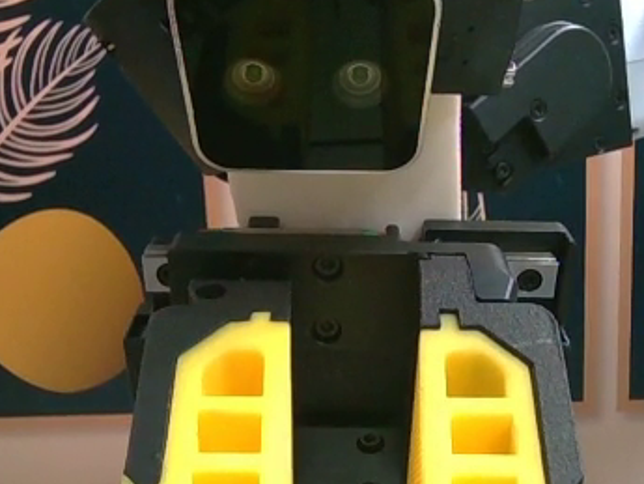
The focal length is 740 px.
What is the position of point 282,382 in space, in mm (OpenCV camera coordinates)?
(-7, 24, 125)

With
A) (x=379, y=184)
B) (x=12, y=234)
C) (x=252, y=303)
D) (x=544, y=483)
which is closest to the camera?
(x=544, y=483)

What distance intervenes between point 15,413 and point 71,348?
0.302 ft

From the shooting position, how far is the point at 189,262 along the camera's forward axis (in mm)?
153

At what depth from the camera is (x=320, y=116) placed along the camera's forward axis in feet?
0.44

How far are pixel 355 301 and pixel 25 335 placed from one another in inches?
25.68

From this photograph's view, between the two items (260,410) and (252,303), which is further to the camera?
(252,303)

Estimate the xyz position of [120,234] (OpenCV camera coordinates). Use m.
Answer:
(-0.190, -0.006, 0.712)

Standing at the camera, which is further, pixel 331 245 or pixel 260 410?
pixel 331 245

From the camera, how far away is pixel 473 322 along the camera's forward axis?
13.6 centimetres

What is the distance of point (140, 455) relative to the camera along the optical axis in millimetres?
115

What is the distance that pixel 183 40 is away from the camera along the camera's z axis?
0.12 metres

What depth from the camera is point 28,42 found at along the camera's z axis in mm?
695

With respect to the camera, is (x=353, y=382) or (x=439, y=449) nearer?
(x=439, y=449)

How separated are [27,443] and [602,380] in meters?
0.57

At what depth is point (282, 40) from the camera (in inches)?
4.76

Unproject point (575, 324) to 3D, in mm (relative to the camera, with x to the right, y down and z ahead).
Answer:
(239, 77, 680)

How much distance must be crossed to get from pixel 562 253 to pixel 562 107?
9.3cm

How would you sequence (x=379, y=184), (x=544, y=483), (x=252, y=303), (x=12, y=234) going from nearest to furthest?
(x=544, y=483), (x=252, y=303), (x=379, y=184), (x=12, y=234)

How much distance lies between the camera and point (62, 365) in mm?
732

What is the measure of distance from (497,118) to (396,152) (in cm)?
10.7

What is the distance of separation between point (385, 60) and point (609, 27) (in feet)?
0.55

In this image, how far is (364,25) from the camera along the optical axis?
0.390 ft
